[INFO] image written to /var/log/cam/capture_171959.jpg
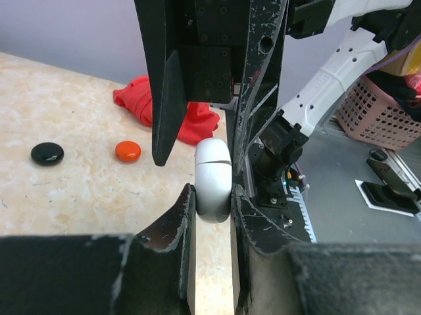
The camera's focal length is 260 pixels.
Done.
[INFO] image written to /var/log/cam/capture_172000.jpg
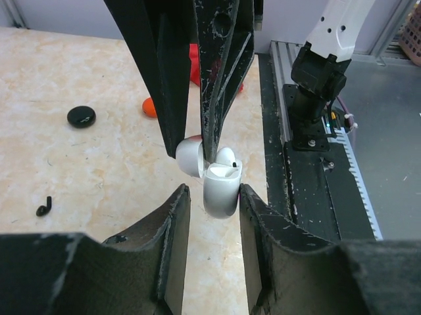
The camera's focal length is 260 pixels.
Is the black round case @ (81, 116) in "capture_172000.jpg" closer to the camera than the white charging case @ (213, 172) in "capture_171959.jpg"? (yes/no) no
